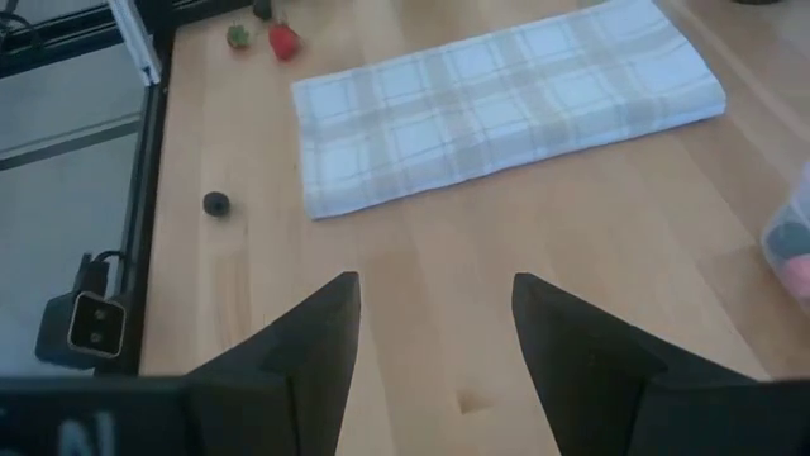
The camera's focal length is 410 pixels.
**does the gripper's pointing line pass within 2 inches of the folded cloth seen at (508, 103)
Reply YES or NO.**
NO

**gripper pushed 20 inches where it points... still short of the folded cloth? Reply YES or NO.**
NO

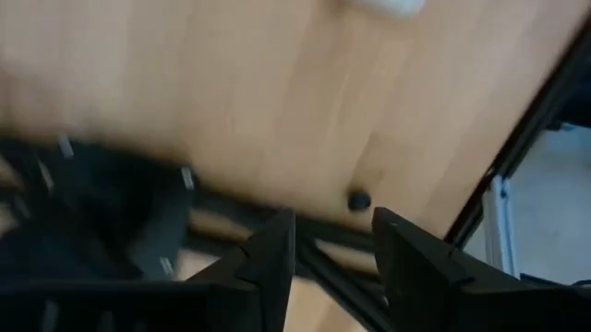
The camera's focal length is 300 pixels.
**gripper pushed 5 inches where it points... still short of the black frame rail seen at (517, 158)? Reply YES or NO.**
YES

